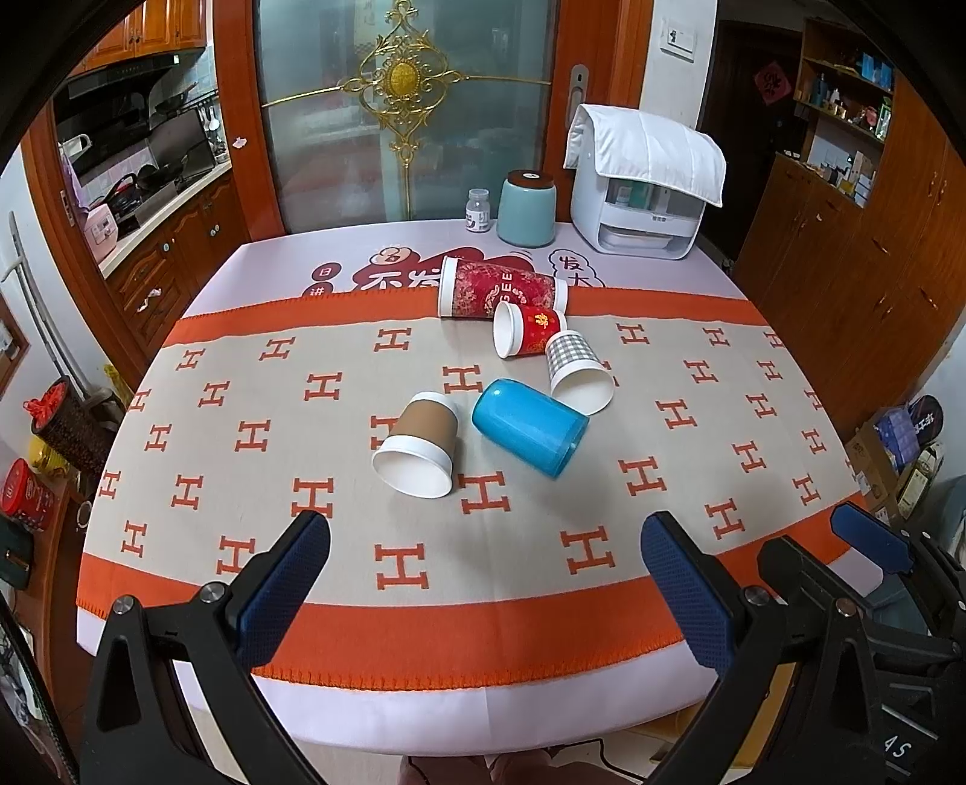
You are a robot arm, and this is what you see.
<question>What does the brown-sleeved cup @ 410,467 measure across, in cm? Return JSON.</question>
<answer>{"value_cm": 6.4}</answer>
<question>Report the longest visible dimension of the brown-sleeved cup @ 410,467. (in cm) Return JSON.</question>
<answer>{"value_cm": 10.5}</answer>
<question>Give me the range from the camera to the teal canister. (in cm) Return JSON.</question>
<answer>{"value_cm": 60.1}</answer>
